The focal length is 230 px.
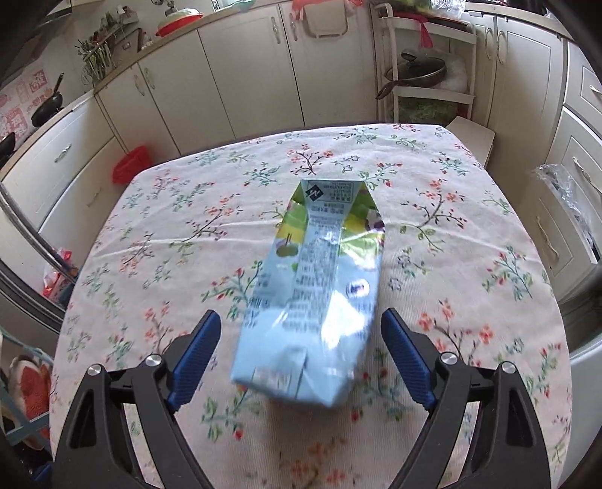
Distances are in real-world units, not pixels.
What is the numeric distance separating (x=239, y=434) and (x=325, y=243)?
0.120 metres

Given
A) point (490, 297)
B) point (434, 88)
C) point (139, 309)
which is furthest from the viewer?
point (434, 88)

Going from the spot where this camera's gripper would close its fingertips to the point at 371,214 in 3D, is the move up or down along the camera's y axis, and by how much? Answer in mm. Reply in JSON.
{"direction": "up", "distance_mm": 58}

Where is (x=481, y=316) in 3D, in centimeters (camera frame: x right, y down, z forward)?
(11.4, 4.0, 10.9)

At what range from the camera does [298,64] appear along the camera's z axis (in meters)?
0.758

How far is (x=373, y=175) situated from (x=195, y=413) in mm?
235

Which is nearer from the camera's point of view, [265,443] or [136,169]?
[265,443]

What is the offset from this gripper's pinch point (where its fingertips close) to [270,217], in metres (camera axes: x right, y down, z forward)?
(-0.026, -0.066, 0.062)

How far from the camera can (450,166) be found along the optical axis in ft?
0.624

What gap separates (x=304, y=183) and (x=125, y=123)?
144.3 centimetres

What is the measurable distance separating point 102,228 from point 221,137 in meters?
1.021

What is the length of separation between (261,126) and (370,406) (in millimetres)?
1200

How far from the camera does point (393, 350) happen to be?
0.304 ft

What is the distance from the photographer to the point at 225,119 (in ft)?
3.235

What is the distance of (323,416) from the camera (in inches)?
3.92

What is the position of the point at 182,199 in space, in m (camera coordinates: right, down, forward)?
(-0.135, -0.060, 0.235)

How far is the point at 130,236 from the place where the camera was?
21.7 cm

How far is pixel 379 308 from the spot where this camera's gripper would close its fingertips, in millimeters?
46

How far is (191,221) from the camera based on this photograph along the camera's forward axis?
20.9 cm

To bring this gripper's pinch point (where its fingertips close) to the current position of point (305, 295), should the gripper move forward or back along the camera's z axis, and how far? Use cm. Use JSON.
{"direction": "back", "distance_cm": 2.8}

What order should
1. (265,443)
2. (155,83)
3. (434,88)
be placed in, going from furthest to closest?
(155,83), (434,88), (265,443)

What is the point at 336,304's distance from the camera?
94mm

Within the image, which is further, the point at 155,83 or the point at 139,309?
the point at 155,83

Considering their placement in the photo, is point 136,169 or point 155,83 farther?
point 136,169

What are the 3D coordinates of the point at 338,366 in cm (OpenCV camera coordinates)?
(1.3, 4.0, 7.4)

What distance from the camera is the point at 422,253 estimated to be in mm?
145

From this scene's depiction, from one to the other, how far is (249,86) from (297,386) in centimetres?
114.8
